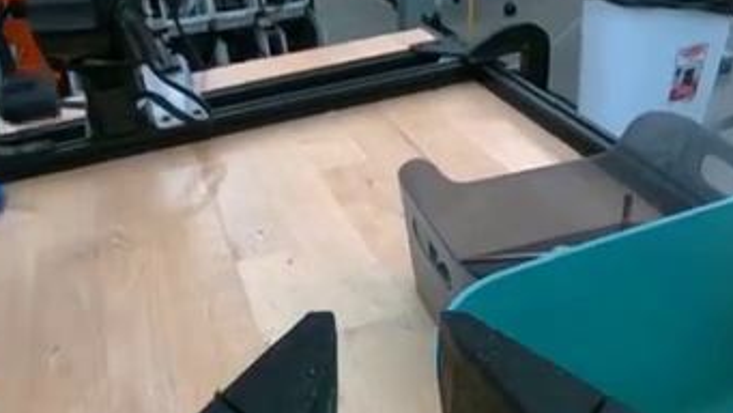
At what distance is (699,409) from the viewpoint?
0.343 meters

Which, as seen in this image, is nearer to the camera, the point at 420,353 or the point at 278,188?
the point at 420,353

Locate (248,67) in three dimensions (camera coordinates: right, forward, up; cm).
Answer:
(-13.7, 78.9, 15.8)

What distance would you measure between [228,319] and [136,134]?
27.7 centimetres

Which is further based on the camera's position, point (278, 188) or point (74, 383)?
point (278, 188)

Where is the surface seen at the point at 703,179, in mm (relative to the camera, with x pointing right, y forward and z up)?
(209, 446, 17)

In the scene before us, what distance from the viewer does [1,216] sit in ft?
1.830

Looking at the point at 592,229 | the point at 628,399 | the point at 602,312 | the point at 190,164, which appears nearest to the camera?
the point at 602,312

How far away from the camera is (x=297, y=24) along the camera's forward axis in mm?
2341

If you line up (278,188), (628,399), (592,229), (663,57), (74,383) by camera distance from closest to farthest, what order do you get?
(628,399) < (74,383) < (592,229) < (278,188) < (663,57)

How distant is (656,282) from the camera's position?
0.987 feet

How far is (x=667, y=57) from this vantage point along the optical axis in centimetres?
194.6

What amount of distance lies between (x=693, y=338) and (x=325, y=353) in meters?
0.286

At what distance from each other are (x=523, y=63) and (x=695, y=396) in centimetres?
47.4

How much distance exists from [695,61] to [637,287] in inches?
75.31

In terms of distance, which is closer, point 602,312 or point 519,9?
point 602,312

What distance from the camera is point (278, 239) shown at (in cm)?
50.7

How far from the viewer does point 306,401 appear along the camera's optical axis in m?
0.073

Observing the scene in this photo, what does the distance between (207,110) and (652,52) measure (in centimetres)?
160.5

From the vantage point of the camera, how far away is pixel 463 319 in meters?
0.103

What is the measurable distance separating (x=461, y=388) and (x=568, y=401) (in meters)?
0.020

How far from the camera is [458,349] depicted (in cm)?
9.2

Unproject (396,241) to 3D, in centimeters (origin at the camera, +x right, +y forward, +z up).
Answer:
(2.0, 49.9, -2.6)
